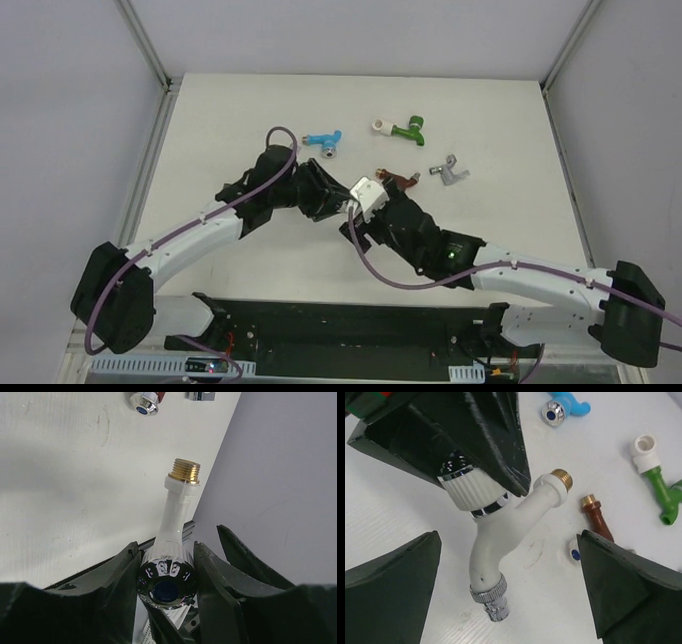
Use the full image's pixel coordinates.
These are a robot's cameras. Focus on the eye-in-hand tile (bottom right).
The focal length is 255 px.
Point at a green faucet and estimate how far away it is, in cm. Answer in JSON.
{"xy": [663, 488], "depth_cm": 41.3}
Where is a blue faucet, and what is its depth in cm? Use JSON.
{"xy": [565, 403], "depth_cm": 38.2}
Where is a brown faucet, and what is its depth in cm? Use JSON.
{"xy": [598, 520], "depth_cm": 35.5}
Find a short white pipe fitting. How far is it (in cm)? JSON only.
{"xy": [645, 452], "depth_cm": 39.9}
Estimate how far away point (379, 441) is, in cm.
13.0
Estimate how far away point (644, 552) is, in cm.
39.1
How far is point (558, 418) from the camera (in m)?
0.381
